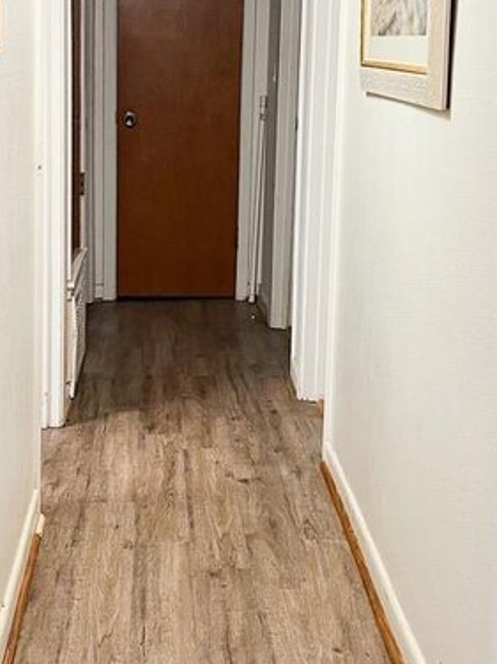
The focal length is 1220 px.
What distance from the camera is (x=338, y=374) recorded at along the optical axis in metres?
3.62

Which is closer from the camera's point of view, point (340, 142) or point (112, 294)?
point (340, 142)

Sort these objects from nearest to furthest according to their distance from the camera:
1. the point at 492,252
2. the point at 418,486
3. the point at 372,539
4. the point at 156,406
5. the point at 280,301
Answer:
the point at 492,252 → the point at 418,486 → the point at 372,539 → the point at 156,406 → the point at 280,301

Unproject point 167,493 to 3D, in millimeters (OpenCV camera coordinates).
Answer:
(-238, 469, 3598)

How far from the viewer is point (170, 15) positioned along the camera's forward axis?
5824mm

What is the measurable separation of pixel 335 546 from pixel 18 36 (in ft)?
5.13

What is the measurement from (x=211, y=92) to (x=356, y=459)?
9.98 ft

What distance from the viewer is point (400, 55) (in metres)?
2.66

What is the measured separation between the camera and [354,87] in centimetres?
339

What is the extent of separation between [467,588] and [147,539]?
132cm

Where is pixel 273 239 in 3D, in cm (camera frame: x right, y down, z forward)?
(11, -42, 554)

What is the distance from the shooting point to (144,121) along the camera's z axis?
5946mm

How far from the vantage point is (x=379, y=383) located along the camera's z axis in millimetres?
2985

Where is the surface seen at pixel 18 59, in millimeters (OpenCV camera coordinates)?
(-500, -593, 2620)

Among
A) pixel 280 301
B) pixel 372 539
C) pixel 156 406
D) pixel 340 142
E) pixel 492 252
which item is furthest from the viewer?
pixel 280 301

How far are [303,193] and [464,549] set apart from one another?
2555 mm

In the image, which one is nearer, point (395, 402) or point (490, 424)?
point (490, 424)

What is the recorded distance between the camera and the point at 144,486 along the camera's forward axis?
12.0ft

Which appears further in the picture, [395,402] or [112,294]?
[112,294]

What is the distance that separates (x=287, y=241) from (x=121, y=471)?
6.34ft

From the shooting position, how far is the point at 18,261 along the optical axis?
9.13ft

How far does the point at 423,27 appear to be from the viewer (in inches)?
95.8

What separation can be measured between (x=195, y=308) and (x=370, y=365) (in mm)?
2934
